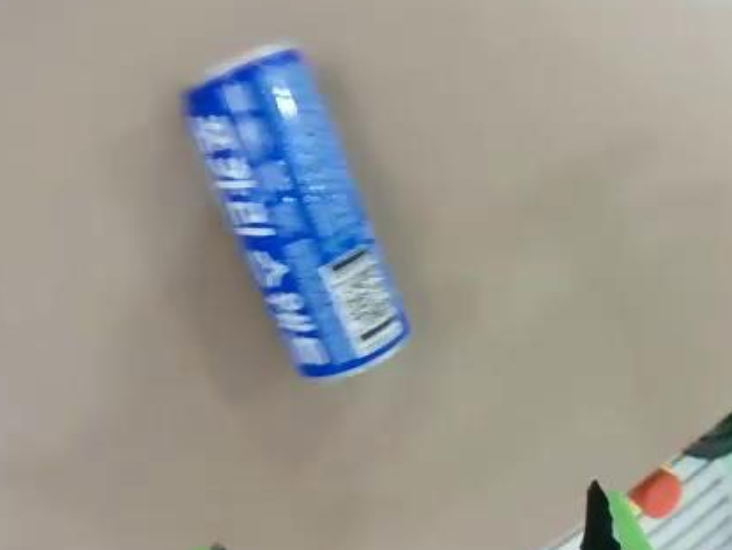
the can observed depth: 24 cm
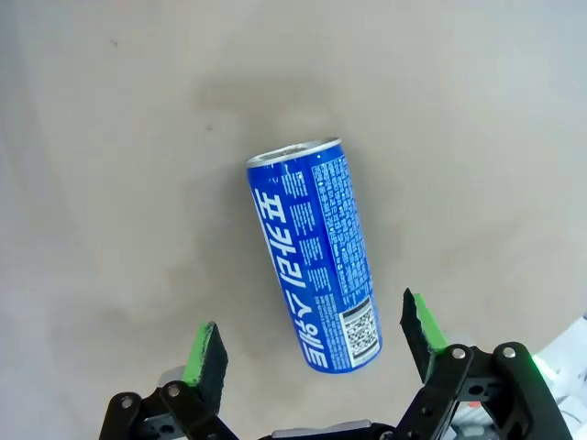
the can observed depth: 16 cm
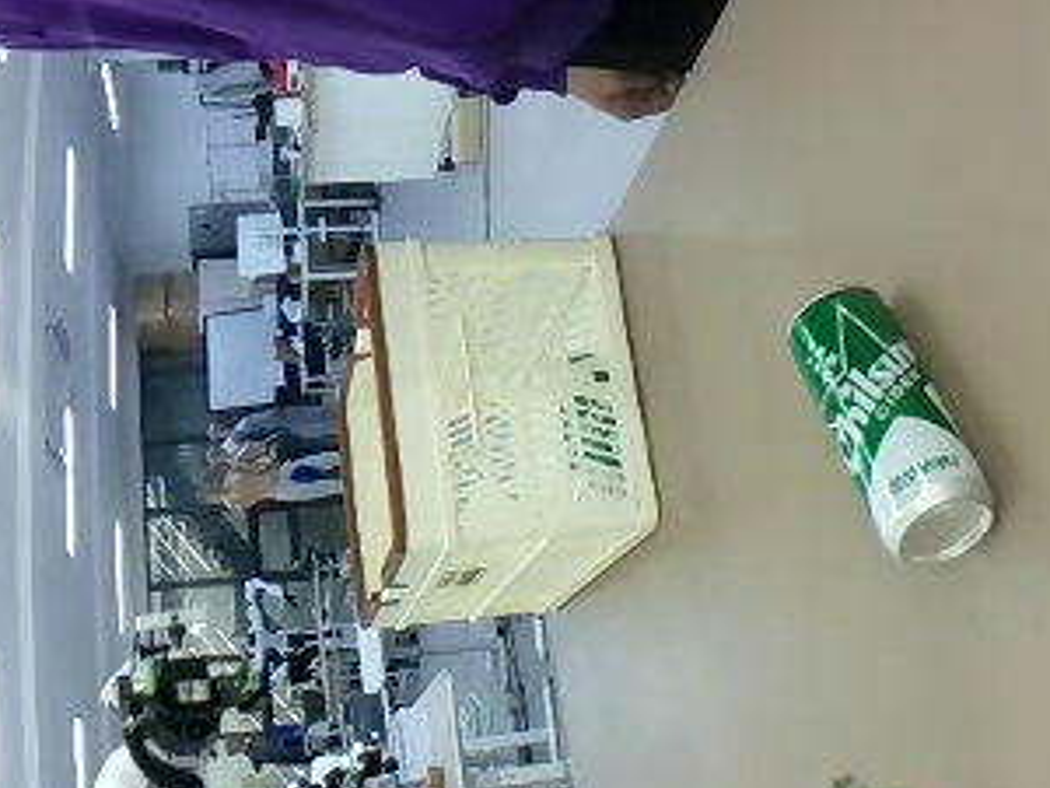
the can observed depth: 53 cm
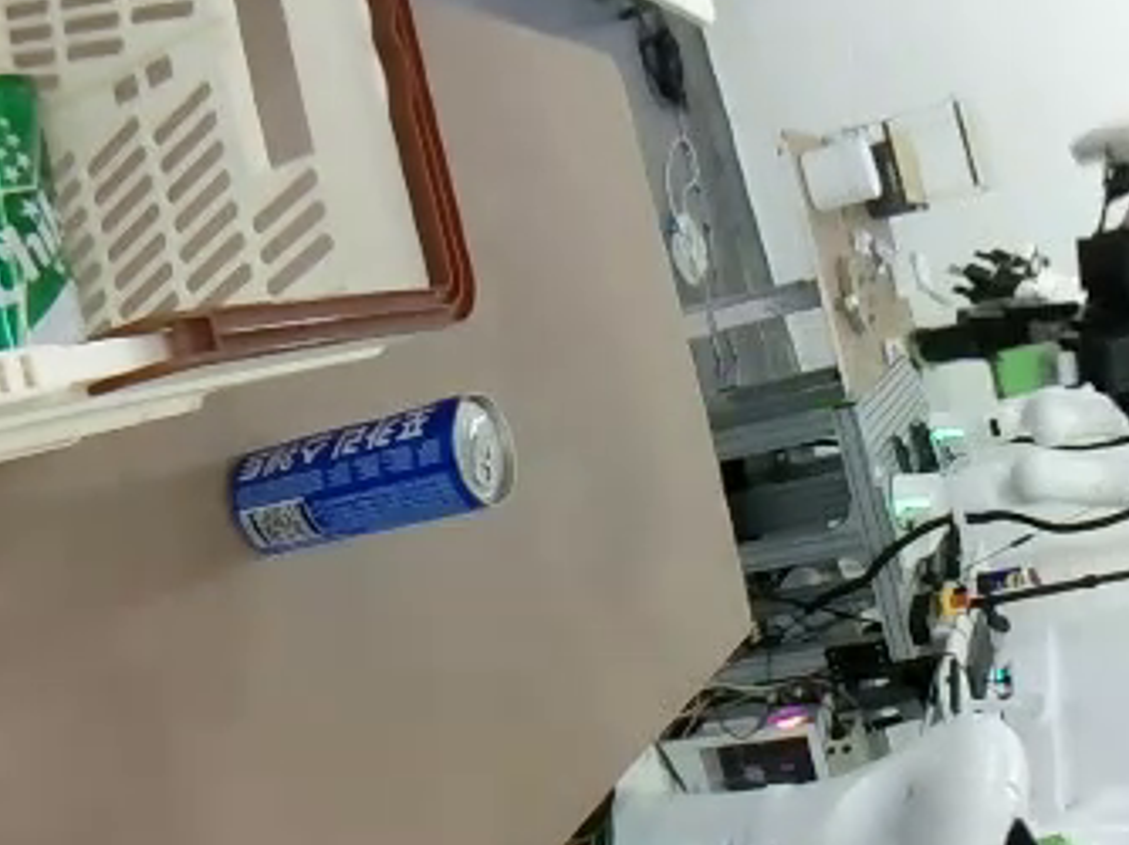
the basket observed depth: 38 cm
